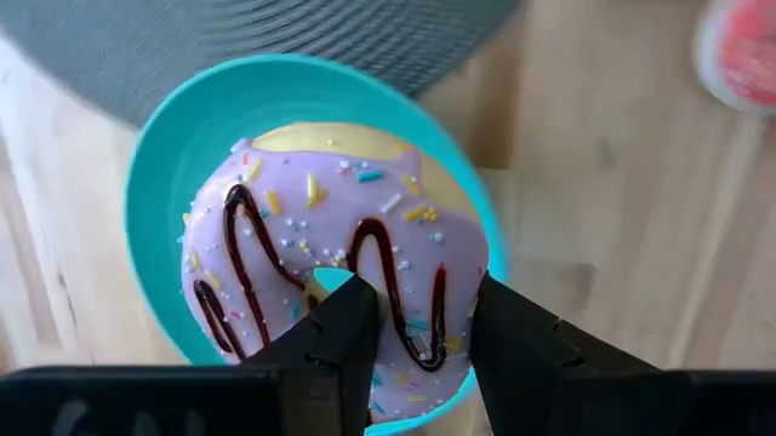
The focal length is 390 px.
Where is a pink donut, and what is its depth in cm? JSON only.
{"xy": [300, 210], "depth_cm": 8.0}
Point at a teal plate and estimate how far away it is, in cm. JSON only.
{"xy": [264, 91], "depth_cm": 17.5}
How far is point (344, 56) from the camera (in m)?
0.18
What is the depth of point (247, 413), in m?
0.04
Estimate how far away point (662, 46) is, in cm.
15.2
